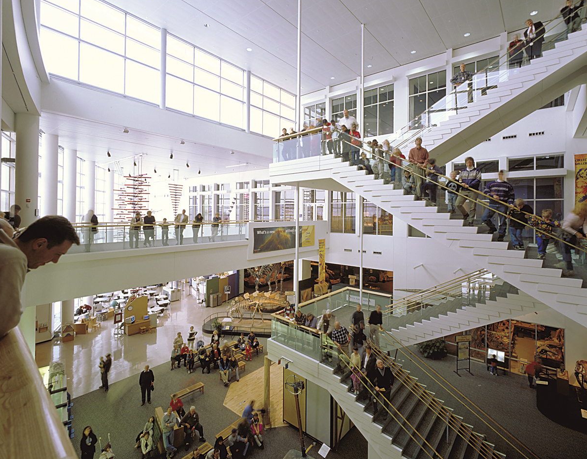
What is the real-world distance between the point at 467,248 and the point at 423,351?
345 inches

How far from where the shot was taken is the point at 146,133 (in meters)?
13.7

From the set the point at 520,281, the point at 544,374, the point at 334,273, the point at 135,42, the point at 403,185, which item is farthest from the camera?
the point at 334,273

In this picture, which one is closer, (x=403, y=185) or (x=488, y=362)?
(x=403, y=185)

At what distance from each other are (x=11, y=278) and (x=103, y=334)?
19.0 metres

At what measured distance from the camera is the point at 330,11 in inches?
515

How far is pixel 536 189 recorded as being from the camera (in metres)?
12.4

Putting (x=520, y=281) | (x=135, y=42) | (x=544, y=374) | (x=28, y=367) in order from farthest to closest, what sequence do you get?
1. (x=135, y=42)
2. (x=544, y=374)
3. (x=520, y=281)
4. (x=28, y=367)

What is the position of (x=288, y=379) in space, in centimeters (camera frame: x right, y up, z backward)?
(-12, -504, -1052)

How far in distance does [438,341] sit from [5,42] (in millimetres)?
16630

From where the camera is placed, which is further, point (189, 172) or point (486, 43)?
point (189, 172)

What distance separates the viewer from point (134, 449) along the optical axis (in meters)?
8.62

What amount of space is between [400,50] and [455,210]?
1226 centimetres

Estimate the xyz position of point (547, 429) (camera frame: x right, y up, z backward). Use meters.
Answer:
(7.53, -5.91, -8.67)

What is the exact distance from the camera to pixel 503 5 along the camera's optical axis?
1217 centimetres

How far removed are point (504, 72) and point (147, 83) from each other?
531 inches

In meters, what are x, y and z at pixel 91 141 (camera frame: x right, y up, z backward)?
(-8.90, 3.89, -15.10)

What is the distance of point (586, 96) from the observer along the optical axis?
27.4ft

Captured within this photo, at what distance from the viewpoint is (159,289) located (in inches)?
1082

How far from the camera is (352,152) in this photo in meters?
9.17

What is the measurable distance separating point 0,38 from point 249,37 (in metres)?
11.8

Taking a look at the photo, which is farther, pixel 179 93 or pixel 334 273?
pixel 334 273

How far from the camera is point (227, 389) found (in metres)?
11.6
